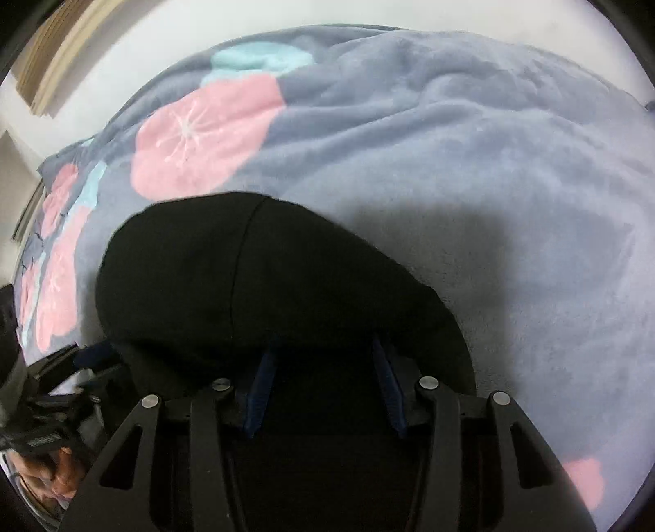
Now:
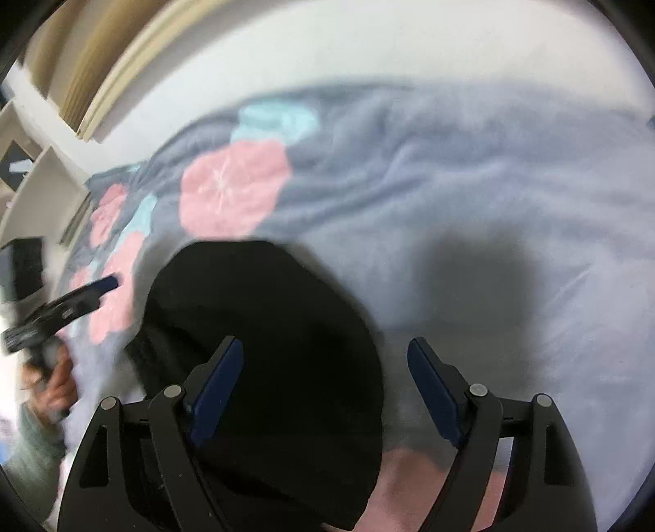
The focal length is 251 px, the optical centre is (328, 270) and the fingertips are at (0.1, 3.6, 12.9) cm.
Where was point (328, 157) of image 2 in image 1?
[340, 83]
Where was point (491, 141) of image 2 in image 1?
[529, 88]
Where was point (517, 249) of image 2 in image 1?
[584, 198]
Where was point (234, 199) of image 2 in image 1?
[203, 144]
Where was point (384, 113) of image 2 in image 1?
[406, 46]
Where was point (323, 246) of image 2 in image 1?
[347, 186]
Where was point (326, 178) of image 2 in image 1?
[339, 106]
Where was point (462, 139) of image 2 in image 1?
[502, 80]
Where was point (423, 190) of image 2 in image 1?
[477, 121]
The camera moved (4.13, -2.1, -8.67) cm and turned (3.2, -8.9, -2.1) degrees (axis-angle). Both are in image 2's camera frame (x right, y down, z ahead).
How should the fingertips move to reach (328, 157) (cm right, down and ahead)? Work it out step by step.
In image 1: (340, 83)
Lens distortion: large, but it has little effect on this depth
Without the rotation = (340, 83) rotated by (-3.2, 8.9, 2.1) degrees = (385, 102)
Shift in x = 385 - 328 = 57 px
Pixels from centre = 385 - 328 = 57 px
Depth = (focal length * move right - pixels from centre * move ahead) / shift = (251 * 4.13 - 57 * (-8.67)) / 57 = (1036.63 - (-494.19)) / 57 = 1530.82 / 57 = 26.9 cm
Right of the camera ~ 0.1 cm
Down from the camera ~ -13.0 cm
Offset = (right, down, depth) - fingertips = (0.1, -13.0, 26.9) - (0.1, 3.6, 12.9) = (0.0, -16.6, 14.0) cm
Between the fingers? no
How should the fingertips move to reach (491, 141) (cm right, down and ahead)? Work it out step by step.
In image 1: (529, 88)
Lens distortion: too large to triangulate
Estimated depth ~ 18.6 cm
Right of the camera ~ 16.3 cm
Down from the camera ~ -12.9 cm
Offset = (right, down, depth) - fingertips = (16.3, -12.9, 18.6) - (0.1, 3.6, 12.9) = (16.2, -16.5, 5.7) cm
Between the fingers? no
